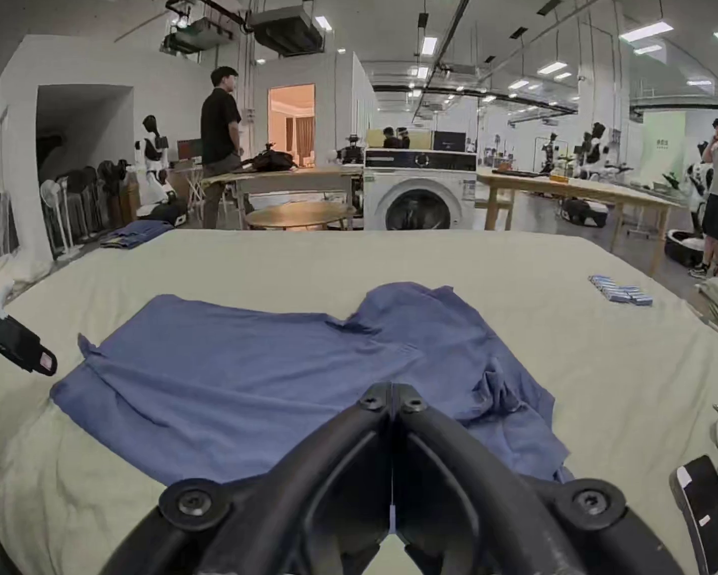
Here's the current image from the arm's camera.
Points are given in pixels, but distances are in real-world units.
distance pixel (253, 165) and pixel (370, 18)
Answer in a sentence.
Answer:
The distance separating pixel (253, 165) and pixel (370, 18) is roughly 26 ft.
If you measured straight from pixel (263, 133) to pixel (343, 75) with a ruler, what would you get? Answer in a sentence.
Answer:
The estimated distance from pixel (343, 75) to pixel (263, 133) is 7 ft.
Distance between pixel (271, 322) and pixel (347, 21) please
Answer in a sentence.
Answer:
A straight line from pixel (271, 322) to pixel (347, 21) would be 30 ft long.
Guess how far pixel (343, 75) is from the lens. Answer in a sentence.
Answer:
From the lens, pixel (343, 75) is about 17 ft away.
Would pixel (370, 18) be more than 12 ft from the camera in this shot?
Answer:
yes
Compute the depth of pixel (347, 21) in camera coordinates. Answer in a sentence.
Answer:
In this image, the depth of pixel (347, 21) is roughly 19 ft.
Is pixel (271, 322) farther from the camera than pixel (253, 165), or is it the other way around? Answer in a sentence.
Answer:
For pixel (271, 322) versus pixel (253, 165), the deeper object is pixel (253, 165).
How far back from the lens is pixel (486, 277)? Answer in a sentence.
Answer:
The z-distance from the camera to pixel (486, 277) is 2 ft.
